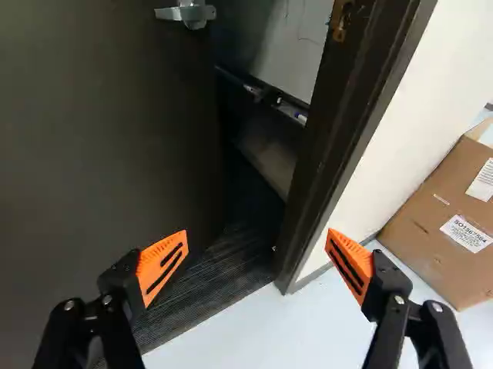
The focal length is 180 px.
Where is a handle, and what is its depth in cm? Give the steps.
Position in the image: (187, 13)
Opposite edges: (155, 14), (216, 14)
Size in pixels = 216 - 155 = 61 px
Physical size ≈ 13.9 cm
Distance from the camera = focal length × physical size / size in pixels = 180 × 13.9 / 61 = 41.0 cm
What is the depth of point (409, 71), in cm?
29.4
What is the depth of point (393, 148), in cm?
44.9
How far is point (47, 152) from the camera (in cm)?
35.9
